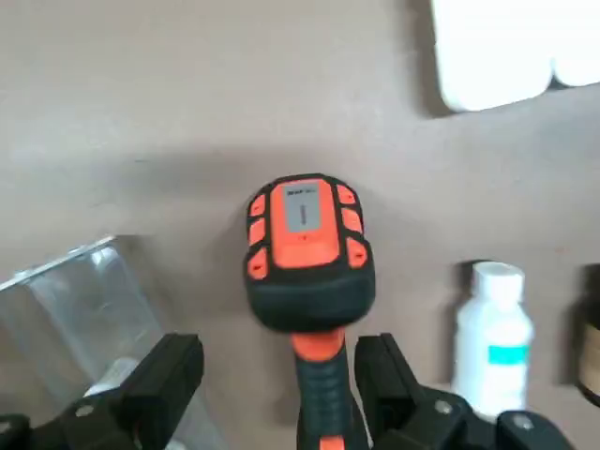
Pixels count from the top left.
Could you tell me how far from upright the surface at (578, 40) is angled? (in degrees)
77

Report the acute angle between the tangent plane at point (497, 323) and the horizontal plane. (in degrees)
35

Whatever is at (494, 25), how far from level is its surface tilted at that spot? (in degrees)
11

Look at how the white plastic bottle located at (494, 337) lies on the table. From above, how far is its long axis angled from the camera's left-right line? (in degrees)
89

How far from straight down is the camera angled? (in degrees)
14

